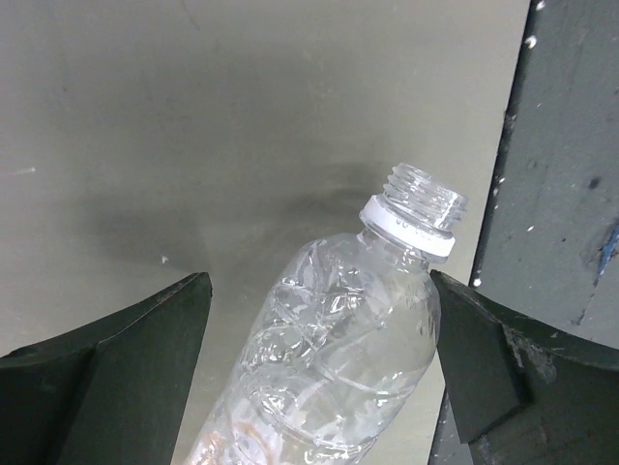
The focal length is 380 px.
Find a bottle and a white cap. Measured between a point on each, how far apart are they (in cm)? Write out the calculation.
Bottle: at (340, 346), depth ≈ 10.7 cm
White cap: at (374, 212), depth ≈ 11.0 cm
Difference across the image ≈ 3.9 cm
Depth difference = 11.0 − 10.7 = 0.3 cm
Distance = √(difference across the image² + depth difference²) = √(3.9² + 0.3²) = 3.9 cm
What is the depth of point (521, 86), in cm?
13.3
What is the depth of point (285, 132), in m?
0.13
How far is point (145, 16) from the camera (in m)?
0.11
